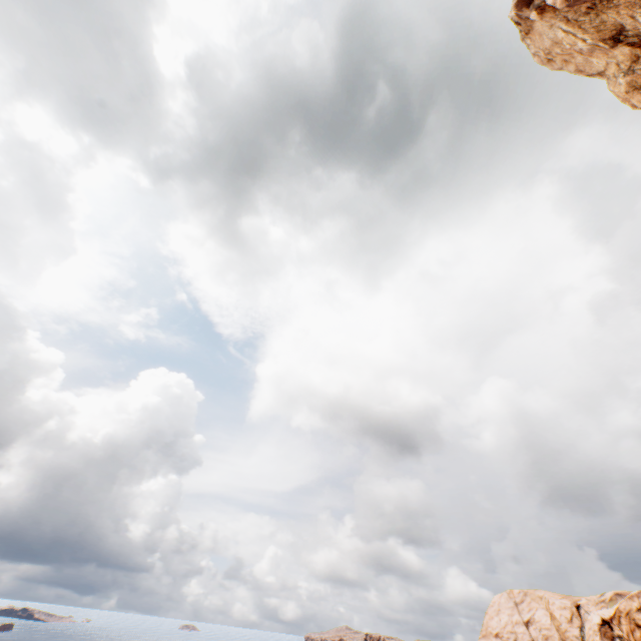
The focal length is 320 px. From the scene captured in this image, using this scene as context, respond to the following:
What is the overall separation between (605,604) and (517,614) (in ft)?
68.4

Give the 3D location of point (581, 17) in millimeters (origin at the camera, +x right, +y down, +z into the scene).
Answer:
(11276, -13094, 13852)

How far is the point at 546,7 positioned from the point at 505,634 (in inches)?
4152

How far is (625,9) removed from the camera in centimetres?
1229

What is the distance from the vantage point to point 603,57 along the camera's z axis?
15.3 meters

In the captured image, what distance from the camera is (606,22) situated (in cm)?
1341

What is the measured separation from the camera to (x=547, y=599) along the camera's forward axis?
6844 cm

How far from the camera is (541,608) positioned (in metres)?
69.9

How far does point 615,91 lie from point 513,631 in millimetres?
100180

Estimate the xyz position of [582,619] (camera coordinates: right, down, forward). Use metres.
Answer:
(50.08, 57.16, 61.28)

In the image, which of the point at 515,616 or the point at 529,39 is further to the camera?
the point at 515,616

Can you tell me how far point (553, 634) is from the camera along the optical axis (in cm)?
6438

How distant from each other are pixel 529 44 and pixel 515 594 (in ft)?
346

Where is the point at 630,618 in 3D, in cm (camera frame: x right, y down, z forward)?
(4398, 4227, 4547)

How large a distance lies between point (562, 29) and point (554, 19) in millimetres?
907

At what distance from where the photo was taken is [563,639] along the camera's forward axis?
2447 inches

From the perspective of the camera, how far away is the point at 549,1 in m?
8.26

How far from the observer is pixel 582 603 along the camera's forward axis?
6338 centimetres

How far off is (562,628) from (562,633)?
78cm
